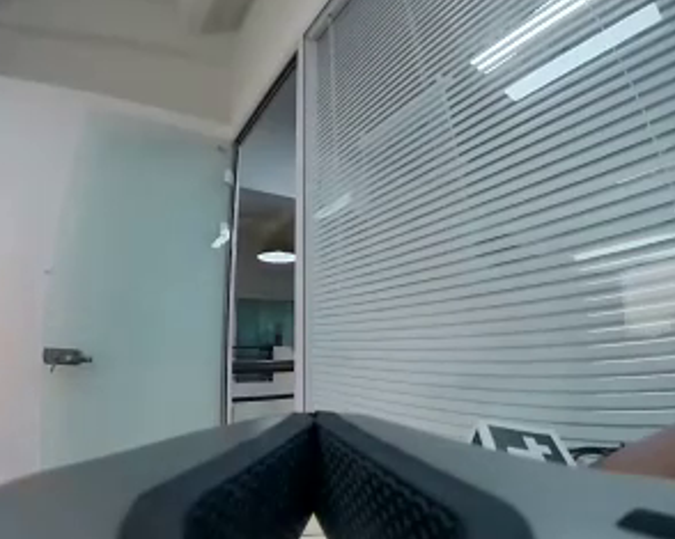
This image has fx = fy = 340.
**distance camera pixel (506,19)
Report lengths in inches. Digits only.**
22

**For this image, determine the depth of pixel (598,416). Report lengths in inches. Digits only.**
15

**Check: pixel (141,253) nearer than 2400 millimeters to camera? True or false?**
true

